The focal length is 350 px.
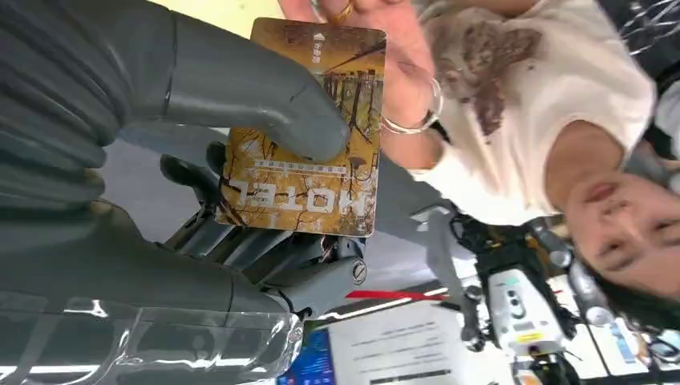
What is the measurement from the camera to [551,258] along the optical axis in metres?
1.503

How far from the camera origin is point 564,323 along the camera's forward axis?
1419mm

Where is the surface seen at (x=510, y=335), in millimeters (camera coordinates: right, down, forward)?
(733, 607, 1486)

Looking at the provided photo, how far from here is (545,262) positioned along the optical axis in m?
1.527

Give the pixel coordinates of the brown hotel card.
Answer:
(305, 191)

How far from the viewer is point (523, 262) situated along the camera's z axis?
5.093ft

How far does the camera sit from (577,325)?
1436 mm

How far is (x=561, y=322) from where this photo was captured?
1.422 meters

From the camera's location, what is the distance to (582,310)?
140.3cm

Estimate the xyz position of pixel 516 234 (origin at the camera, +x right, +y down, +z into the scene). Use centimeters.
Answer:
(82.5, 18.5, 161.6)

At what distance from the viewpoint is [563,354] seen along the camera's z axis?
56.21 inches
